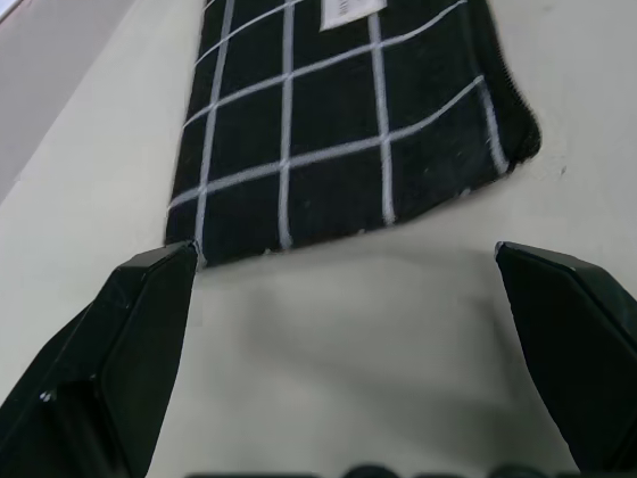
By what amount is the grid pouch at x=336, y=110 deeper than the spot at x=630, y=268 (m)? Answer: 0.046
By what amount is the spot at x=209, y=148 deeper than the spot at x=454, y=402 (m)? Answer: 0.067
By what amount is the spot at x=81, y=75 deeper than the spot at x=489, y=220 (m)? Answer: 0.175
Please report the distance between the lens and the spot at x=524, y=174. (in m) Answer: 0.121
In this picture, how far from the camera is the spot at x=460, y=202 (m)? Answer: 0.126
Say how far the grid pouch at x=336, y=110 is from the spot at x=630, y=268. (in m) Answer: 0.094
